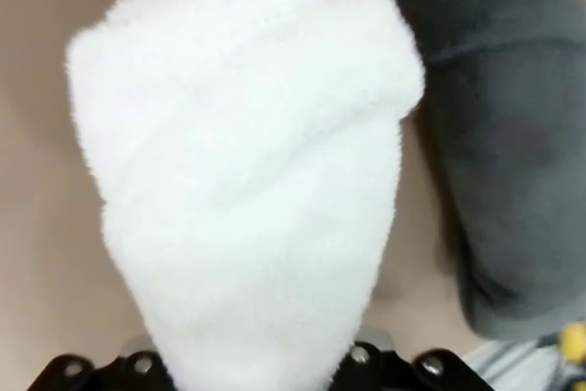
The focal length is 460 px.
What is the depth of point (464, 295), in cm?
21.7
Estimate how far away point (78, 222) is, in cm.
19.5
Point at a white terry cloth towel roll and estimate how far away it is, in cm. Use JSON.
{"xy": [244, 89], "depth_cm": 7.4}
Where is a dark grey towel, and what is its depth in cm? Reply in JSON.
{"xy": [494, 10], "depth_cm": 12.8}
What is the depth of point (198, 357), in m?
0.092
